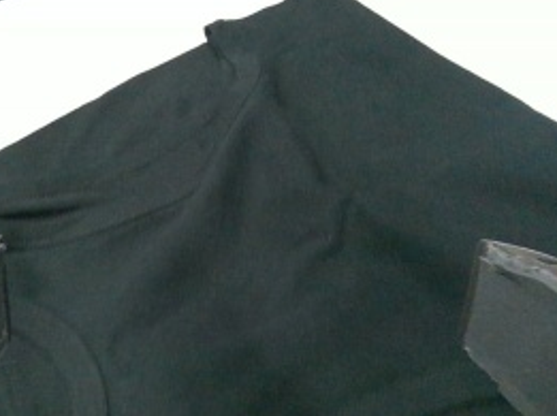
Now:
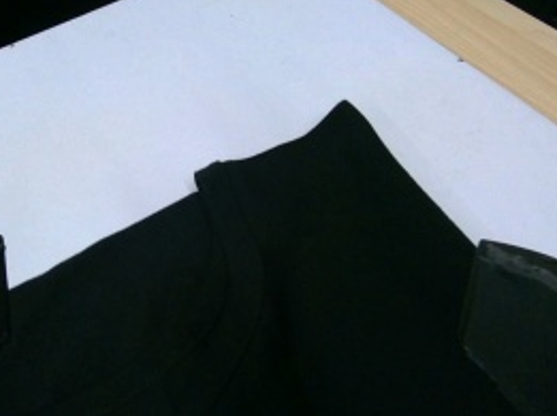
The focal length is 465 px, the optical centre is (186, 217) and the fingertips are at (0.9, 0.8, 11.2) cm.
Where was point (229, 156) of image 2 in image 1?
[229, 16]
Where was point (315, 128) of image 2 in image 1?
out of view
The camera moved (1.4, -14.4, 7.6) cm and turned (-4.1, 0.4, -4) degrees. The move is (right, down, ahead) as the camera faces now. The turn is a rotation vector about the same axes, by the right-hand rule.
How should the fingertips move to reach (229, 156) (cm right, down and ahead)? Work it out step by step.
Same point in image 1: (229, 16)
Lens distortion: small
With the camera's turn undone = (229, 16) rotated by (4.1, -0.4, 4) degrees = (243, -21)
Shift in y = -21 - 156 = -177 px
Pixels from centre = -21 - 217 = -238 px
Depth = (focal length * move down - pixels from centre * move ahead) / shift = (465 * (-14.4) - (-238) * 7.6) / (-177) = (-6696 - (-1808.8)) / (-177) = -4887.2 / (-177) = 27.6 cm
Right of the camera = (x - centre x) * depth / focal length = (229 - 186) * 27.6 / 465 = 2.6 cm
Down from the camera = (y - centre y) * depth / focal length = (156 - 217) * 27.6 / 465 = -3.6 cm
Offset = (right, down, depth) - fingertips = (2.6, -3.6, 27.6) - (0.9, 0.8, 11.2) = (1.7, -4.4, 16.4) cm
Would the fingertips close on that exact spot? no
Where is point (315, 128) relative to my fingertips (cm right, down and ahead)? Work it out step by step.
Same point in image 1: out of view, so can't triangulate
Estimated depth ~ 27.6 cm
Right of the camera = (x - centre x) * depth / focal length = (315 - 186) * 27.6 / 465 = 7.7 cm
Down from the camera = (y - centre y) * depth / focal length = (128 - 217) * 27.6 / 465 = -5.3 cm
Offset = (right, down, depth) - fingertips = (7.7, -5.3, 27.6) - (0.9, 0.8, 11.2) = (6.8, -6.1, 16.4) cm
Would the fingertips close on that exact spot? no
